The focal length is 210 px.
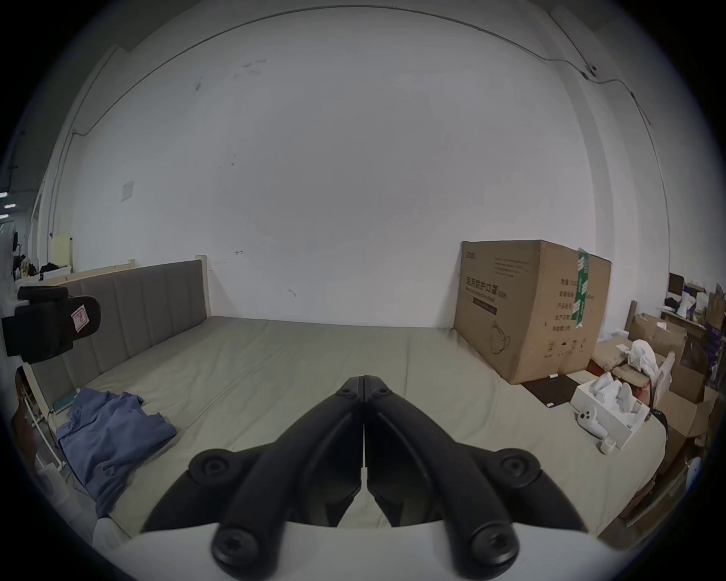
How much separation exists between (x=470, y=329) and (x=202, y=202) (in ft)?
5.581

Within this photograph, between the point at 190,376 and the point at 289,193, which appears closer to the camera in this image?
the point at 190,376

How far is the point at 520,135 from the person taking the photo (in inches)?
35.63

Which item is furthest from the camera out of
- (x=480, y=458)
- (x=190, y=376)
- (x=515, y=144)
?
(x=515, y=144)

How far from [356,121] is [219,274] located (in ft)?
3.913

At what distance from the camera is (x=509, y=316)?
664 mm

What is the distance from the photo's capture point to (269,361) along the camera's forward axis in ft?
2.331

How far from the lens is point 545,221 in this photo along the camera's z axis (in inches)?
39.75

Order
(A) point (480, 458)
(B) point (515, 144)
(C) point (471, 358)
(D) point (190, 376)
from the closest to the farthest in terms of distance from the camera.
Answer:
(A) point (480, 458), (D) point (190, 376), (C) point (471, 358), (B) point (515, 144)

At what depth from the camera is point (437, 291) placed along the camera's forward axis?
3.744 ft

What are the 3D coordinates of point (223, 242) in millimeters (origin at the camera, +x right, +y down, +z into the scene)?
(-825, -288, 1080)

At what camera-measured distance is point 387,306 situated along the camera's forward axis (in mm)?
1154

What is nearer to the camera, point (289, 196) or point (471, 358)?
point (471, 358)

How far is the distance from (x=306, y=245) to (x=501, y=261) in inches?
36.52

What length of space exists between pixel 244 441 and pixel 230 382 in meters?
0.257

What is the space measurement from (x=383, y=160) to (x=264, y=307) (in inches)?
41.35

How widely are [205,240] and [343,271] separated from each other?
2.935 feet

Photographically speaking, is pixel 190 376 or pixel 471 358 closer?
pixel 190 376

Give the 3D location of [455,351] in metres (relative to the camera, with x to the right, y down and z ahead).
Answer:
(0.402, 0.263, 0.855)

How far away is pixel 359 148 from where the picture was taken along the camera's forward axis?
0.991 m

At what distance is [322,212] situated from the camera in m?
1.060

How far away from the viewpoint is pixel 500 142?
3.072 feet

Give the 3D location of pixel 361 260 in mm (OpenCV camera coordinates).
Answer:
(-6, -161, 1110)
